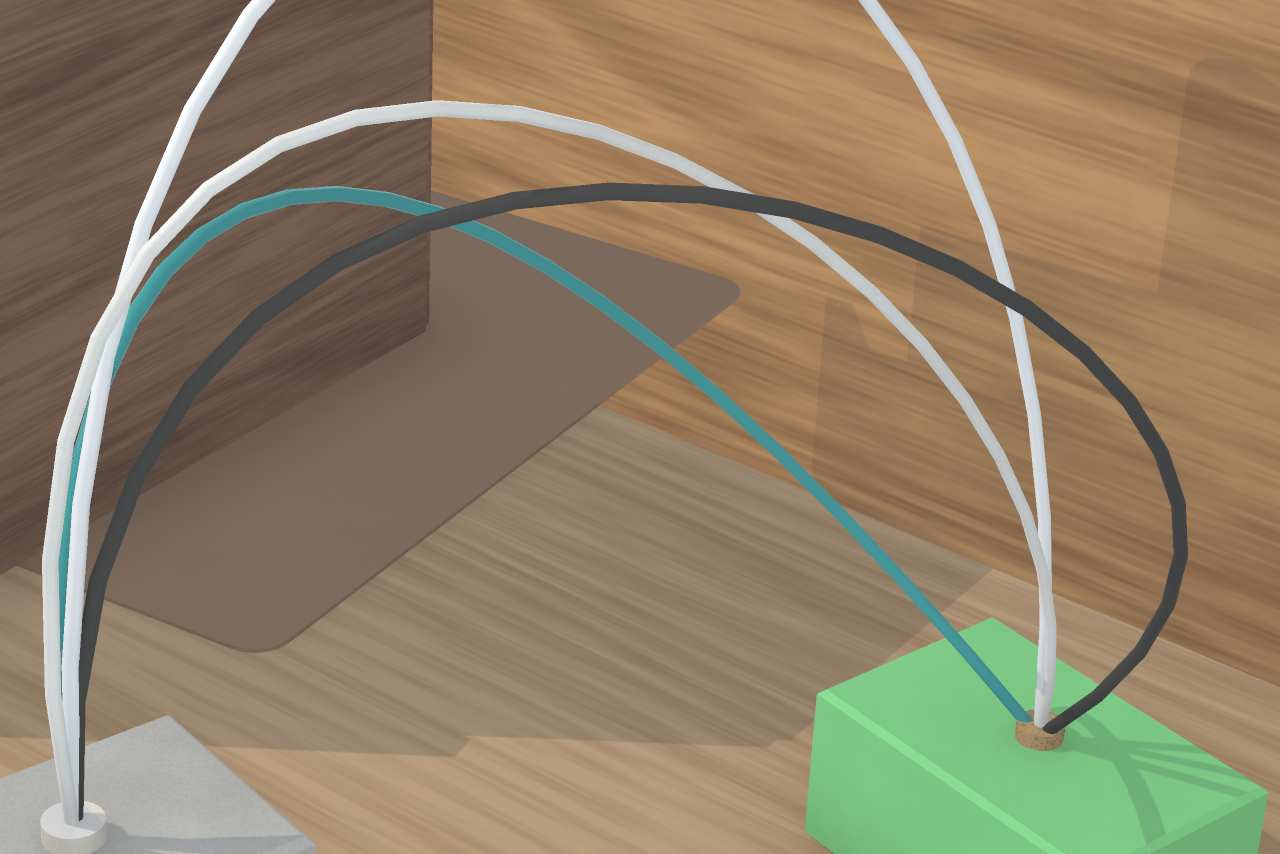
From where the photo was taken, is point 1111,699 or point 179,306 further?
point 179,306

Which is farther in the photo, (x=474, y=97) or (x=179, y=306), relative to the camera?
(x=474, y=97)

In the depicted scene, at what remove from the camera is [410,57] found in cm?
118.1

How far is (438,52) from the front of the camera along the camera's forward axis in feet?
5.513

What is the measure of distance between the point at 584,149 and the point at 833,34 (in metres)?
0.186

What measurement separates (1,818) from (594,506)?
46.6 centimetres

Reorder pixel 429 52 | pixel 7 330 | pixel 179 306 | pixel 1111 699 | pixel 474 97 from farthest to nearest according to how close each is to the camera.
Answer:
pixel 474 97 → pixel 429 52 → pixel 179 306 → pixel 7 330 → pixel 1111 699

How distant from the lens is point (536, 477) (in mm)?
1153

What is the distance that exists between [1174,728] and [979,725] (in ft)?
0.422

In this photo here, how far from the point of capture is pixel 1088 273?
1467 mm

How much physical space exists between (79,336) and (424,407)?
0.169 meters

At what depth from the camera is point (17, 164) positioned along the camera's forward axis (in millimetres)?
1015

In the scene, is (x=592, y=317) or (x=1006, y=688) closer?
(x=1006, y=688)

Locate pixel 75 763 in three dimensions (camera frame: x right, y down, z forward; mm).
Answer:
(-125, 74, 678)

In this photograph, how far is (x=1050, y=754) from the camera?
2.992 feet

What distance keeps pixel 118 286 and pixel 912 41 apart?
88.2 cm

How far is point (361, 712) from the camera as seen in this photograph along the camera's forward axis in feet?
3.324

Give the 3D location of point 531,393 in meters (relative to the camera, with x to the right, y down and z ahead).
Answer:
(-0.043, -0.013, 1.208)

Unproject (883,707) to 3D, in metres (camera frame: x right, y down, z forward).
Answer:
(0.074, 0.085, 0.930)

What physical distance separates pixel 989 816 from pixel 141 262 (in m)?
0.366

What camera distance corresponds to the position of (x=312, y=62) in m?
1.131

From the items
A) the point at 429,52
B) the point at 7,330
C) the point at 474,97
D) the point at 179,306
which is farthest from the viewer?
the point at 474,97

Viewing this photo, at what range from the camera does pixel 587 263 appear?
4.302 ft
